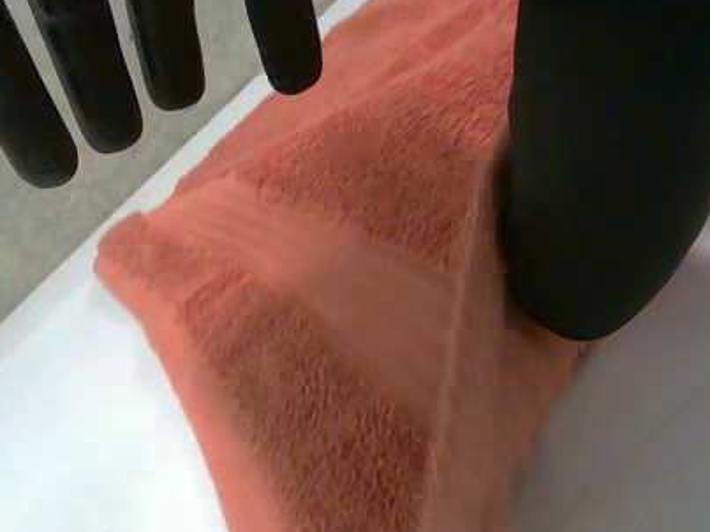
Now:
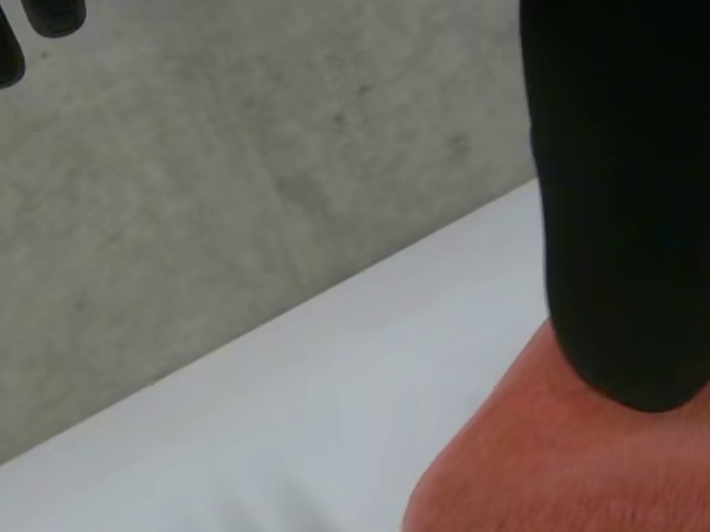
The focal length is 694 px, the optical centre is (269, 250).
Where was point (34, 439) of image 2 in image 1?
[132, 187]
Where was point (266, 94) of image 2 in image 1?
out of view
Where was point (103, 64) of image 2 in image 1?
out of view
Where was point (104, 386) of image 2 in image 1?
[186, 115]
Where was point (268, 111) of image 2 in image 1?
out of view
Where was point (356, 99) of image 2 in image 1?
out of view
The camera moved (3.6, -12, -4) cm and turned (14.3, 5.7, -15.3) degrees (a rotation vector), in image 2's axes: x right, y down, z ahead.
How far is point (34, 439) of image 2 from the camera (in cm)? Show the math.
Same point in image 1: (132, 187)
Lens distortion: small
Corrected for the turn = (132, 187) rotated by (-14.3, -5.7, 15.3) degrees = (58, 315)
Shift in y = 315 - 439 = -124 px
Pixels from centre = 315 - 250 = 65 px
Depth = (focal length * move down - pixels from centre * move ahead) / shift = (694 * (-12) - 65 * (-4)) / (-124) = (-8328 - (-260)) / (-124) = -8068 / (-124) = 65.1 cm
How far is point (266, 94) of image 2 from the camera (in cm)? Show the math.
Same point in image 1: out of view, so can't triangulate
Depth by eye ≈ 67.6 cm
